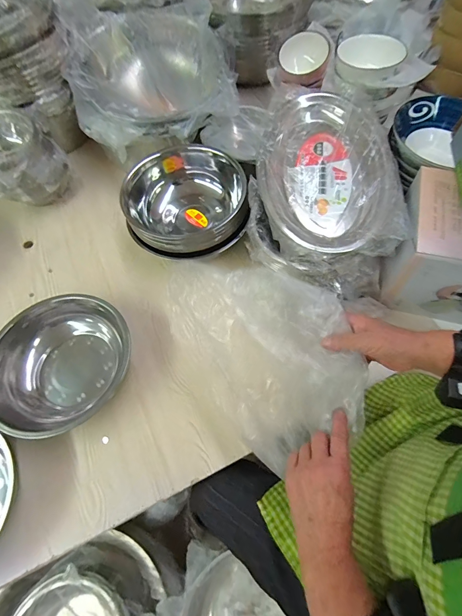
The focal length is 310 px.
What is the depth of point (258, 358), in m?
0.392
